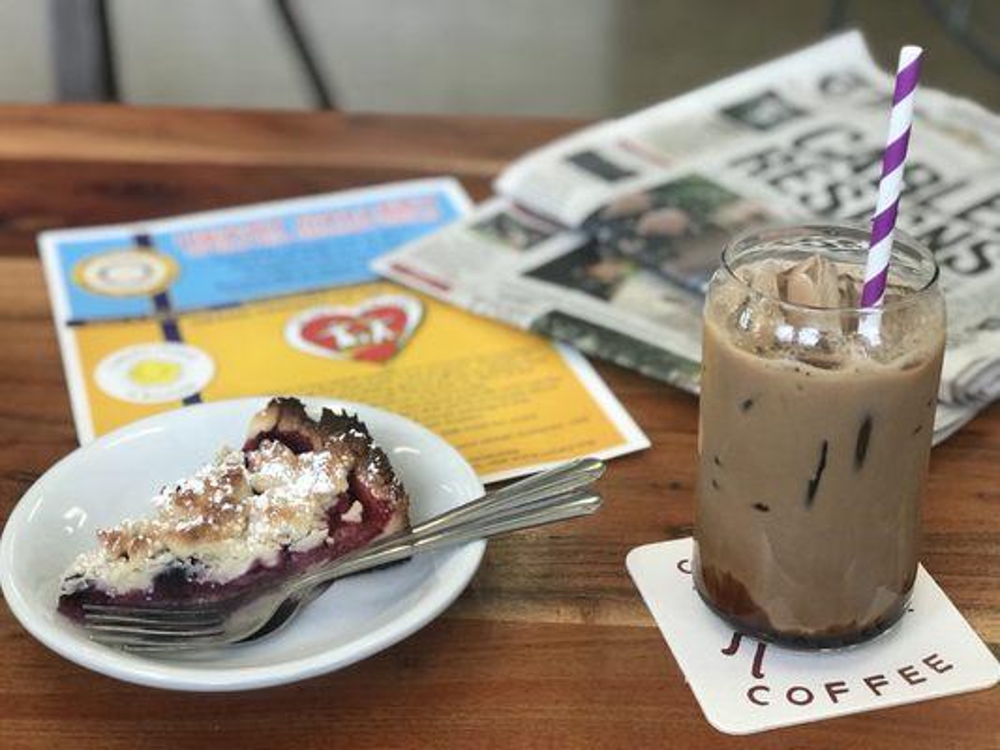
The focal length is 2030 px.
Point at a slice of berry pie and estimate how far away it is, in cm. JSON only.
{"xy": [250, 518], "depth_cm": 66.5}
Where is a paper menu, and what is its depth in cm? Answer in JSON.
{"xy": [316, 327], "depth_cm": 85.7}
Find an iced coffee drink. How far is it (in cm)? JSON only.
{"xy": [815, 434], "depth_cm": 61.2}
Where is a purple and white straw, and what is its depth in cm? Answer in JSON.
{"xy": [892, 182], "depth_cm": 59.5}
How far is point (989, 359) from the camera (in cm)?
77.5
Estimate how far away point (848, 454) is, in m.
0.614
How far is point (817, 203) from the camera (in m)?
0.917
